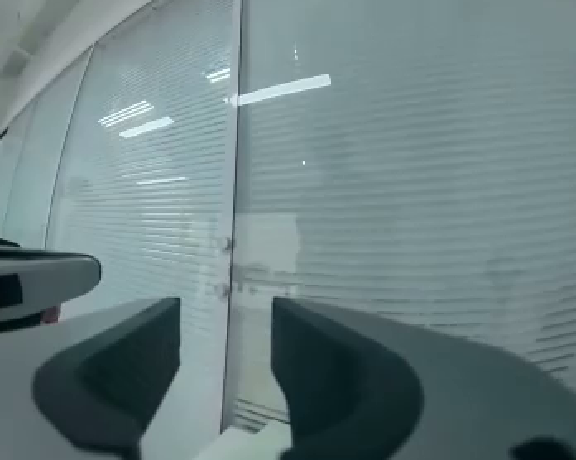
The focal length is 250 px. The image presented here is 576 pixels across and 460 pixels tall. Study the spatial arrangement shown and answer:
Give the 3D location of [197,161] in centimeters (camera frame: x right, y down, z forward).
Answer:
(-24.7, -18.7, 63.9)

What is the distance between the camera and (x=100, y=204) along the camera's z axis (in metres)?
0.78

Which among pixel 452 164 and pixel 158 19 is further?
pixel 158 19

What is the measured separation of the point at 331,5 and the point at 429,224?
2.013 feet

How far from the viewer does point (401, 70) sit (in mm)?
479

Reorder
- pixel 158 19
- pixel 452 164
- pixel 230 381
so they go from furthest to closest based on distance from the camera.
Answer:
pixel 158 19 → pixel 230 381 → pixel 452 164

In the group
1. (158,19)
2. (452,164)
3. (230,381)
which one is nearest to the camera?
(452,164)

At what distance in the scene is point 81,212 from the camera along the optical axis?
2.680ft

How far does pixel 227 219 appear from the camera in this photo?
23.00 inches

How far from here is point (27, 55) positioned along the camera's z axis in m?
1.68

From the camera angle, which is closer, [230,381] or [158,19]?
[230,381]

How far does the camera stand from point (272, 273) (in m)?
0.54

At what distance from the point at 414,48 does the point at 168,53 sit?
0.86 m

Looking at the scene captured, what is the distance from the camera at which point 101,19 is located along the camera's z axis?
3.255 feet

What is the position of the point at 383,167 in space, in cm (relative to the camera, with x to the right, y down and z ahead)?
(19.1, -11.6, 48.8)

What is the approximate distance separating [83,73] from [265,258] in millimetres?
1585

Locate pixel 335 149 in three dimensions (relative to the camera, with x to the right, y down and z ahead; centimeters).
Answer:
(10.5, -16.6, 52.0)

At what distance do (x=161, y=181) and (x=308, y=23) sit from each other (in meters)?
0.64

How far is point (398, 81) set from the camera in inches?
18.96

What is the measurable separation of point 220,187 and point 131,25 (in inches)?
47.88

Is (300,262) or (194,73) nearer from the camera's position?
(300,262)

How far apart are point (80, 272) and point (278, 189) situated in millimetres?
453

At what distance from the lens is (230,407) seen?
1.824ft
